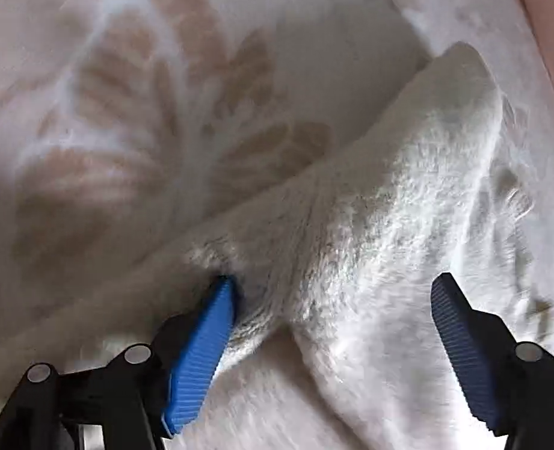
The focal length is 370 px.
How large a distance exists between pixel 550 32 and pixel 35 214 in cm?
70.4

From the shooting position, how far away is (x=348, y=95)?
158mm

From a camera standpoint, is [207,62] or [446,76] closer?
[207,62]

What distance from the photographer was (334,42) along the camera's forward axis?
15.5 cm

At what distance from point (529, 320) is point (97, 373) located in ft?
1.246

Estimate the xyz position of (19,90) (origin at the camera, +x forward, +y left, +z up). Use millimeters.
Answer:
(84, 76, 35)

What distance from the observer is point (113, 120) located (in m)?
0.100

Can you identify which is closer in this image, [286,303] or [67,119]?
[67,119]

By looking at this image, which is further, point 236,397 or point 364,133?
point 364,133

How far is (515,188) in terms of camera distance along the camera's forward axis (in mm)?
290

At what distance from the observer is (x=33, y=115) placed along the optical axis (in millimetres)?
86

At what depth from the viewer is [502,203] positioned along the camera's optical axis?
26.8 centimetres

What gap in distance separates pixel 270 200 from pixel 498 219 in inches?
8.74

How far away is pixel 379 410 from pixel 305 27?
0.179 metres

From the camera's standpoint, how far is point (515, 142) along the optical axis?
1.008 ft

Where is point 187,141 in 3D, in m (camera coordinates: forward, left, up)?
(0.115, 0.029, 0.026)

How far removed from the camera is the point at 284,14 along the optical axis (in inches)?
5.47

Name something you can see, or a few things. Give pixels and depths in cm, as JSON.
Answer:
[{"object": "garment", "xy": [394, 213], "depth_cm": 13.9}]
